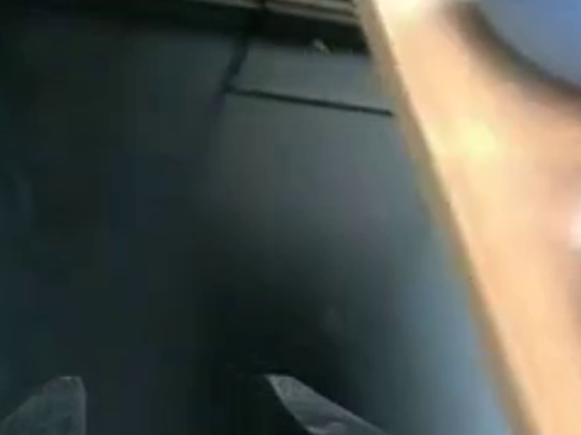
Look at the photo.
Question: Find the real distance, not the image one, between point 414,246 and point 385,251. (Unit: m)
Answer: 0.021 m

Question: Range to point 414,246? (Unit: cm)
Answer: 49.1 cm

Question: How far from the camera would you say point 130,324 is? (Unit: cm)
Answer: 37.9 cm

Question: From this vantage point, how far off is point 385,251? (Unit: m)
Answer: 0.480 m

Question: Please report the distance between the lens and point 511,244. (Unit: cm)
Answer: 28.7 cm

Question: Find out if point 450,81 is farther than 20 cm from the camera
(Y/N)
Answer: Y

